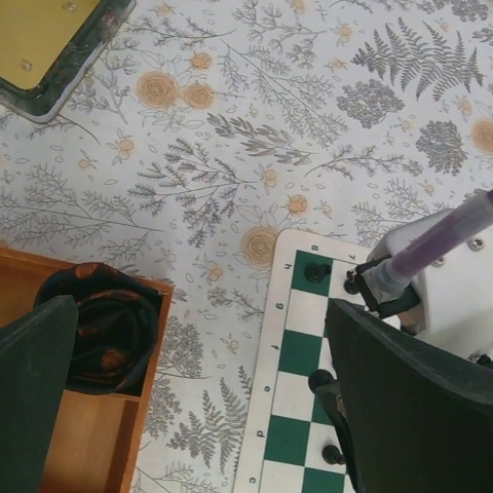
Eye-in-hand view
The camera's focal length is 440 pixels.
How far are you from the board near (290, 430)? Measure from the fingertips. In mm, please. 275 mm.
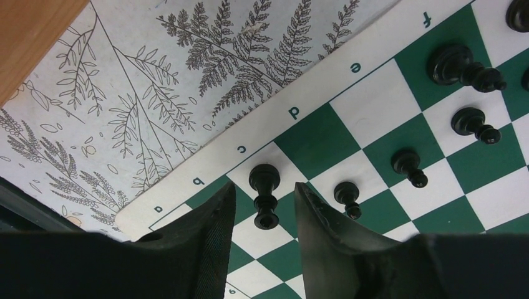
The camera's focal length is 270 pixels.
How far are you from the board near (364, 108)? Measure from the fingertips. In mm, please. 68 mm.
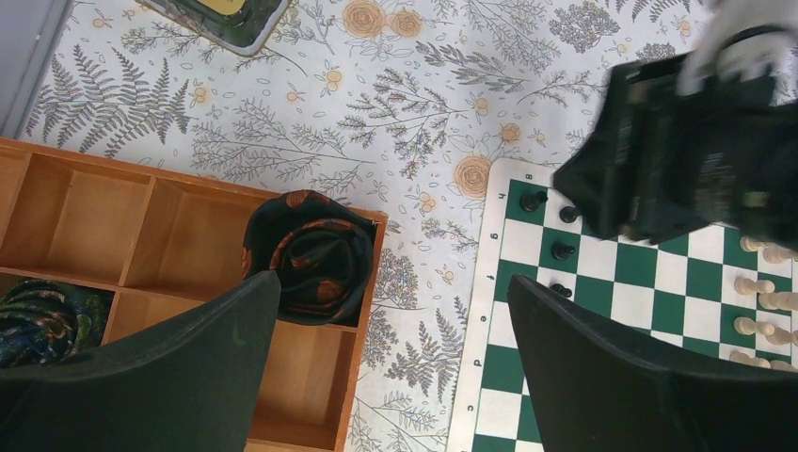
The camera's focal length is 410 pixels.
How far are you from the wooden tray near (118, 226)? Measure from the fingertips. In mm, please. 287 mm.
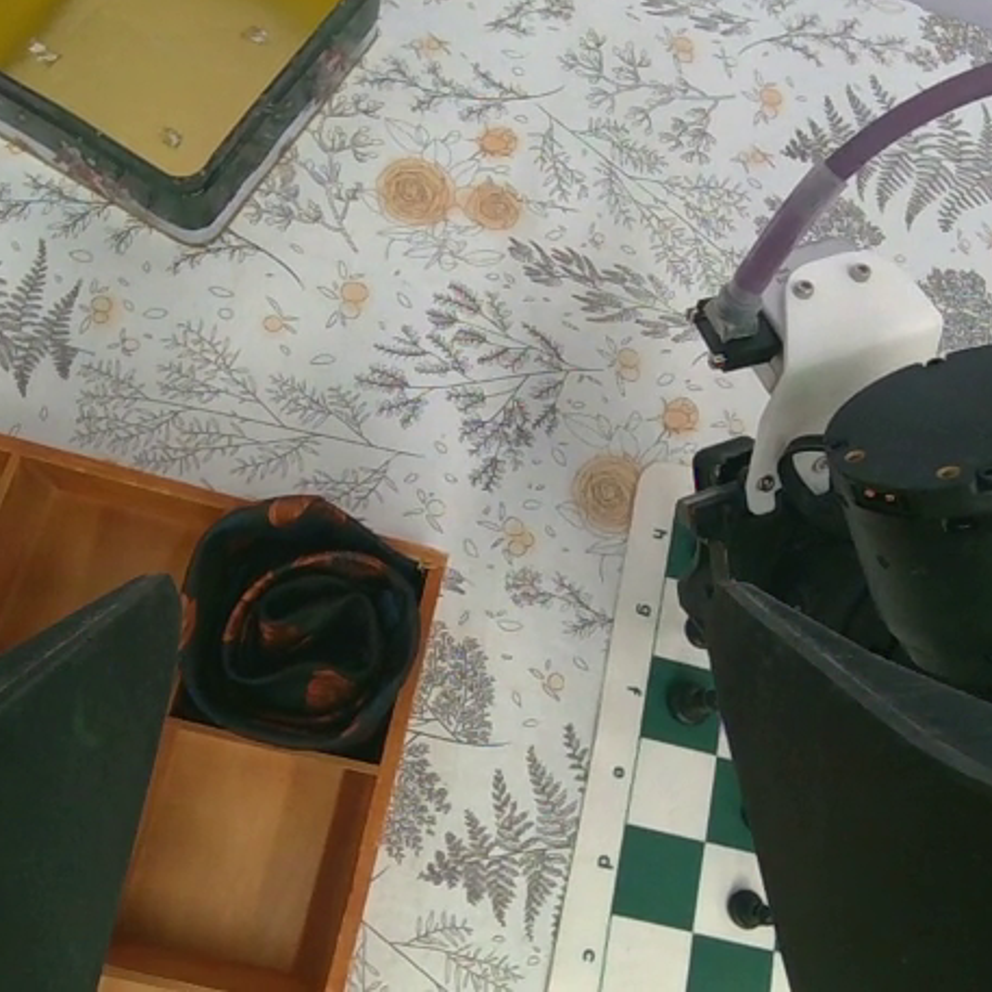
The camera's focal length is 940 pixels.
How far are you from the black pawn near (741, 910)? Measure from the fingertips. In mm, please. 323 mm.
